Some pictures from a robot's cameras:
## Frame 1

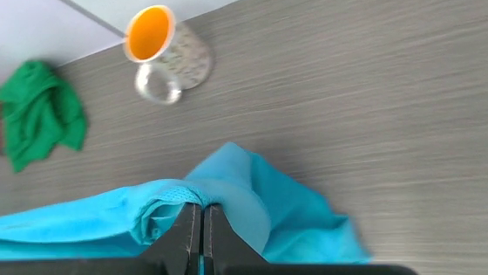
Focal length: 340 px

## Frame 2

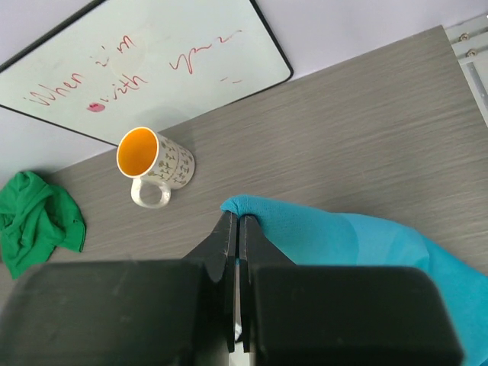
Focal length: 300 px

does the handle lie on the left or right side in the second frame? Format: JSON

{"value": "left"}

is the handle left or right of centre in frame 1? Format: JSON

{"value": "left"}

